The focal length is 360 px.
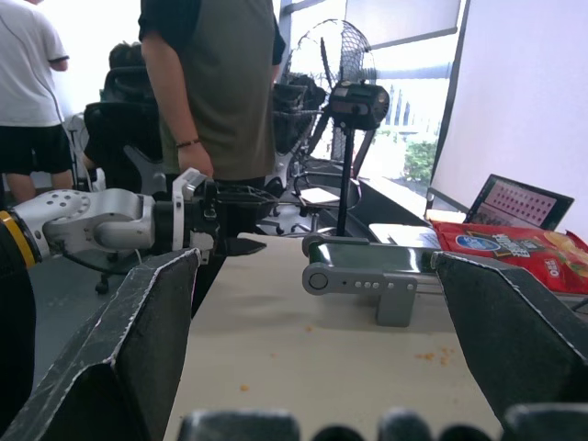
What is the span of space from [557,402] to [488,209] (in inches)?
41.24

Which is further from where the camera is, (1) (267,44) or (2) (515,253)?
(1) (267,44)

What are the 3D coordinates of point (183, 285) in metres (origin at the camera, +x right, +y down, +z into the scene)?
(-0.026, 0.016, 0.090)

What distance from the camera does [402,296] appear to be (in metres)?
0.441

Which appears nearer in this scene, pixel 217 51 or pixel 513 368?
pixel 513 368

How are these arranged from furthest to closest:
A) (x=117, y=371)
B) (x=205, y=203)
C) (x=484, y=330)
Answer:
(x=205, y=203)
(x=484, y=330)
(x=117, y=371)

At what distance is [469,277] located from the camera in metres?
0.087

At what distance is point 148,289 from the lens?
70 mm

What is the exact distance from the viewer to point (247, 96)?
3.228ft

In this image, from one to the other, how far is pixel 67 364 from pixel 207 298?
1.391 feet

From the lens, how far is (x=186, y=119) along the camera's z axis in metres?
0.899

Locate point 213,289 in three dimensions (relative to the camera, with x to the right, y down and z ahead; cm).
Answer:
(-10.1, 9.4, 48.8)

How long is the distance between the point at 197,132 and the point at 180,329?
3.158ft

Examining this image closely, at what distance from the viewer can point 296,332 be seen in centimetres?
42.8

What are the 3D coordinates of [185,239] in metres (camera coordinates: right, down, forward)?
(-0.113, 0.021, 0.395)

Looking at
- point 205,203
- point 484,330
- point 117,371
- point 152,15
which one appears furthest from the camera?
point 152,15

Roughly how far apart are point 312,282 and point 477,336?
34.9 centimetres

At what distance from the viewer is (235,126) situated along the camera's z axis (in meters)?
1.002

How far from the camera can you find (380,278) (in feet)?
1.420

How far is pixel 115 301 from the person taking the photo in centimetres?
6.7

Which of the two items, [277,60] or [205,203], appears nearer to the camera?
[205,203]

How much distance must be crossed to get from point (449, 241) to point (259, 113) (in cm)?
68.2

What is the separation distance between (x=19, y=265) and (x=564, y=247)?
2.245ft
